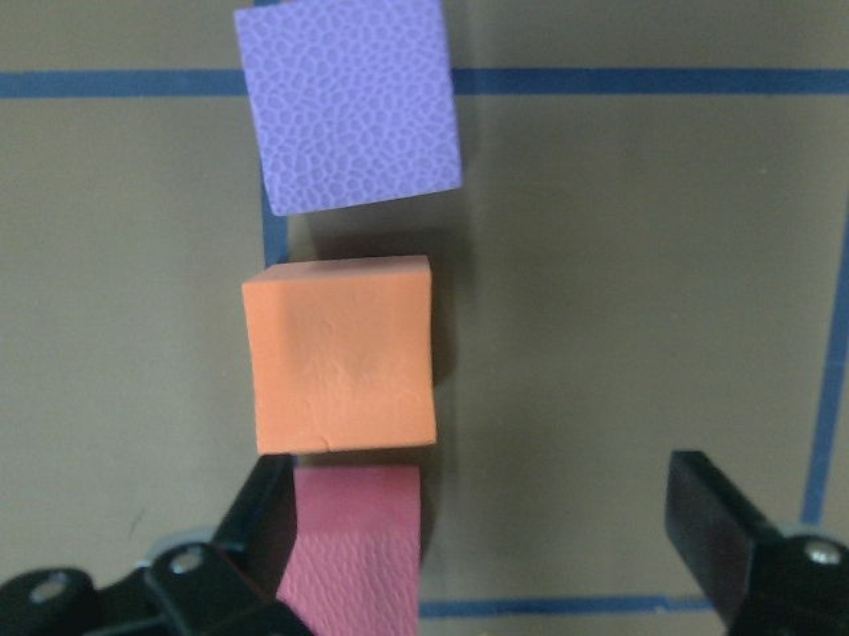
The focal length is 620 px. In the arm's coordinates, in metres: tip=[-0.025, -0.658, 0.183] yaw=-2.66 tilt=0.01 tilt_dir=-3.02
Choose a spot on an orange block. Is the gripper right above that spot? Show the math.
Orange block: pixel (337, 327)
Spot straight below the gripper: (465, 353)
Error right in the picture: about -0.044 m
Error up in the picture: about 0.025 m
Picture right, in the arm's axes = (cos(yaw), sin(yaw)) = (cos(-2.66), sin(-2.66)) = (-0.886, -0.463)
Picture up, in the arm's axes = (-sin(yaw), cos(yaw)) = (0.463, -0.886)
Move = error right * picture right + error up * picture up = -0.044 * (-0.886, -0.463) + 0.025 * (0.463, -0.886) = (0.051, -0.002) m
New position = tip + move = (-0.025, -0.658) + (0.051, -0.002) = (0.026, -0.660) m
Length of the move = sqrt(0.051^2 + (-0.002)^2) = 0.051 m
Lined up (within 0.02 m)? 0.051 >= 0.02, so no
